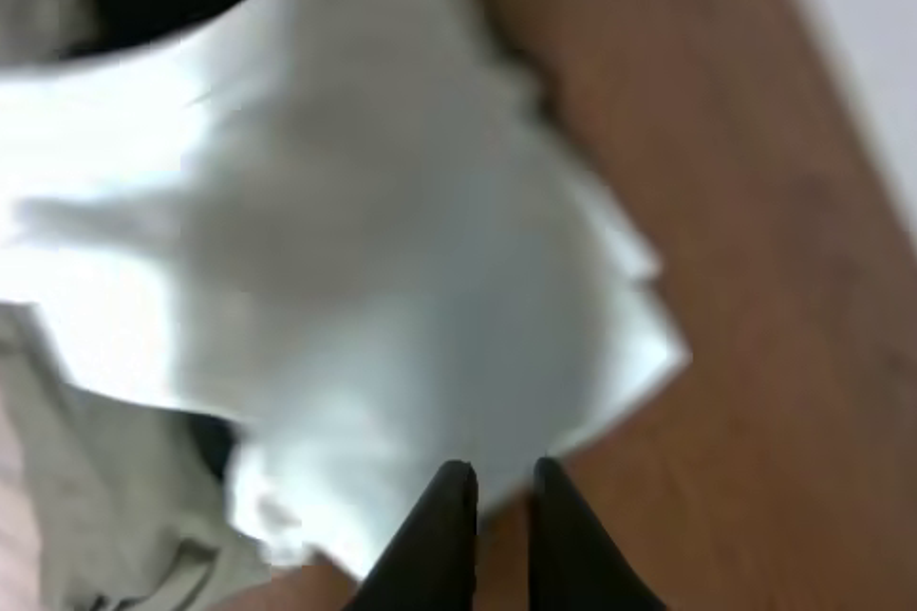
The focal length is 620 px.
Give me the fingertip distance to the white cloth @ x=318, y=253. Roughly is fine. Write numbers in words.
Nine inches.

